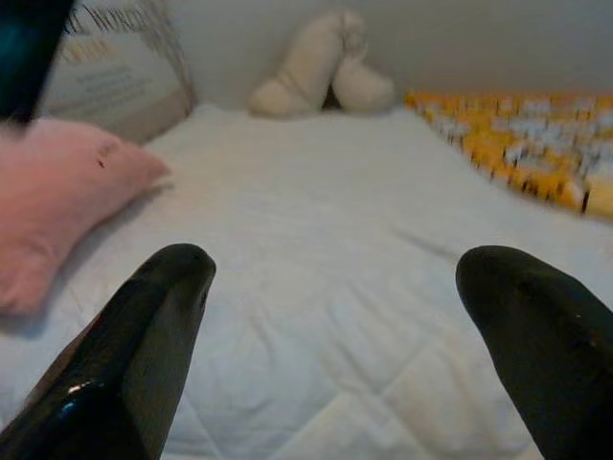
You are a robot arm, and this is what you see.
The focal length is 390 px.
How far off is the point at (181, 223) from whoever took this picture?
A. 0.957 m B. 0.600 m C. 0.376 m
B
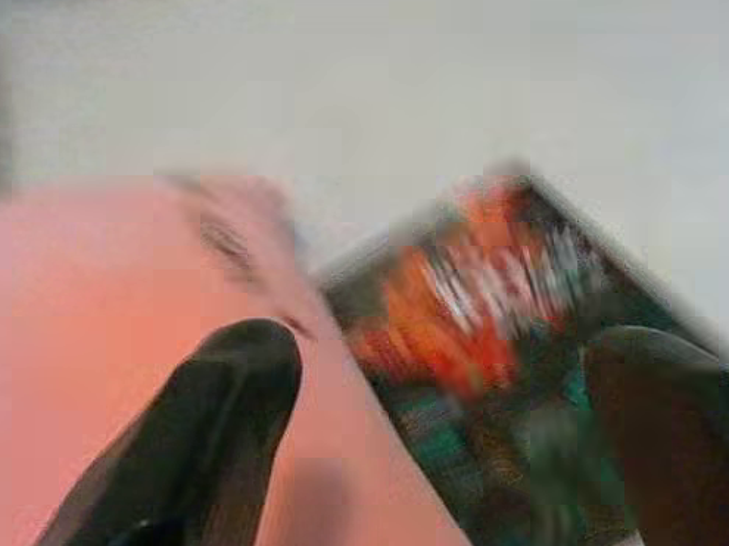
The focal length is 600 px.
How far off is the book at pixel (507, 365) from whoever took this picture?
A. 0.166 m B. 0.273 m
B
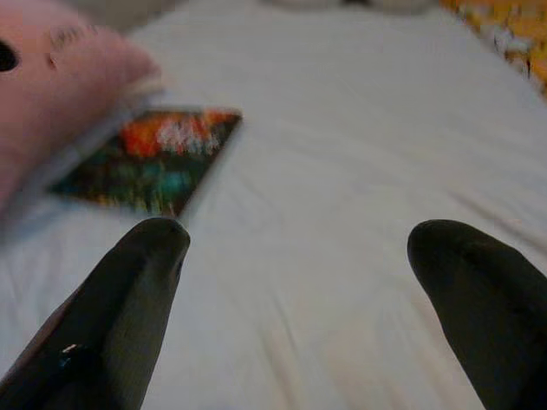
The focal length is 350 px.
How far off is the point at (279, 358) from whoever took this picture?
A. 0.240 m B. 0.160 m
A
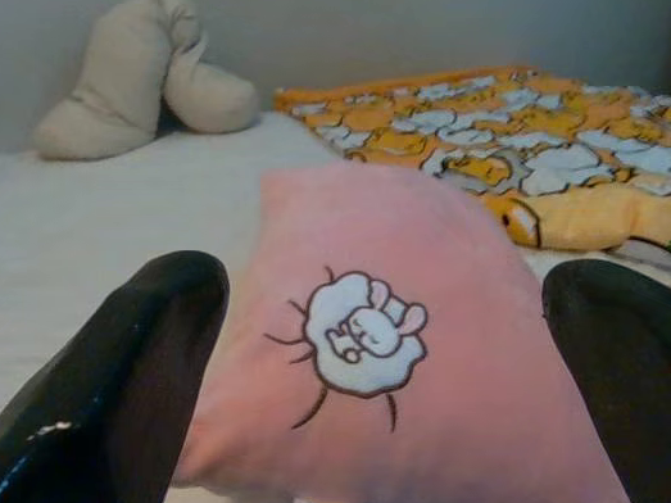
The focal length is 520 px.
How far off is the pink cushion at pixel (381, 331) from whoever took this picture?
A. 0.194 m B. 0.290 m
B
